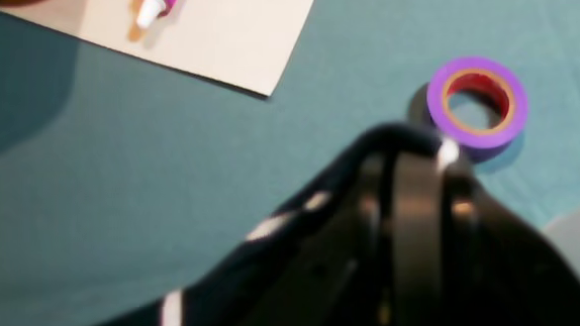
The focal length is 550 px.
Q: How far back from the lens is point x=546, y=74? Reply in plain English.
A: In this image, the depth of point x=546, y=74 is roughly 27.9 centimetres.
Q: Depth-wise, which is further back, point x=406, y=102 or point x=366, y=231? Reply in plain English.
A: As for point x=406, y=102 and point x=366, y=231, the farther away is point x=406, y=102.
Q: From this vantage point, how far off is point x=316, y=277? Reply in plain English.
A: Point x=316, y=277 sits 8.4 centimetres from the camera.
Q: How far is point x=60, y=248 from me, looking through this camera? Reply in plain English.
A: Judging by eye, point x=60, y=248 is 25.7 centimetres from the camera.
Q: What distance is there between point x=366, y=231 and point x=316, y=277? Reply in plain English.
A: Point x=366, y=231 and point x=316, y=277 are 1.3 centimetres apart.
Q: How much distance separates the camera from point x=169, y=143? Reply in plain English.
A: Seen from the camera, point x=169, y=143 lies at a depth of 27.5 centimetres.
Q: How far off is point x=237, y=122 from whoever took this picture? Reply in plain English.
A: The distance from the camera to point x=237, y=122 is 27.8 centimetres.
